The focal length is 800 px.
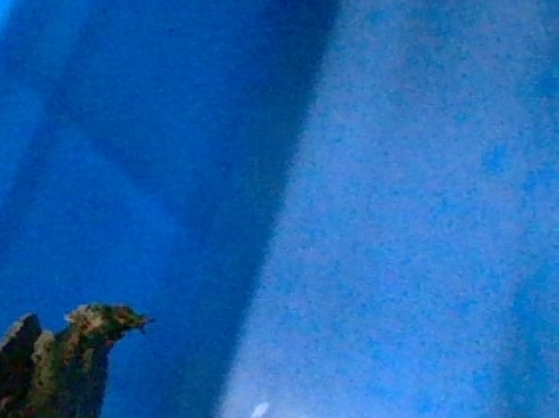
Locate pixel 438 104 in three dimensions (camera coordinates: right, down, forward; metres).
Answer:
(0.071, -0.046, 0.345)

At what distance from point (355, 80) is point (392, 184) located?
0.057m

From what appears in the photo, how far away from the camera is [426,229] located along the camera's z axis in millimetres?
324

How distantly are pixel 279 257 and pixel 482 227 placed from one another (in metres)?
0.086

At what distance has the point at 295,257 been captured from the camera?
13.23 inches

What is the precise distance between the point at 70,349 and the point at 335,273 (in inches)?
9.44

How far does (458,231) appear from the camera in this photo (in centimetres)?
32.0

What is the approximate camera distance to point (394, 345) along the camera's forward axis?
309 millimetres

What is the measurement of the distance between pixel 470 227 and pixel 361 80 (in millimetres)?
89

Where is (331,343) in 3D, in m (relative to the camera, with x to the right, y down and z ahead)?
(0.021, 0.053, 0.316)

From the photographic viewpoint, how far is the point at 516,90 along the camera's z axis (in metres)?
0.336

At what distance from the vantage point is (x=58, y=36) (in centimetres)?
22.9

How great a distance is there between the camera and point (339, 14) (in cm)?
38.0

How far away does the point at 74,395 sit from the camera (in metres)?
0.093

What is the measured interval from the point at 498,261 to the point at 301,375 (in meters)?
0.090

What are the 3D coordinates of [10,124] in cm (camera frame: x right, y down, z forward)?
(-6.9, -2.2, 21.6)

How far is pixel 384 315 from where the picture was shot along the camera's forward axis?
0.315 m

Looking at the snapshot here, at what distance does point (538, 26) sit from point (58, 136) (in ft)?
0.721
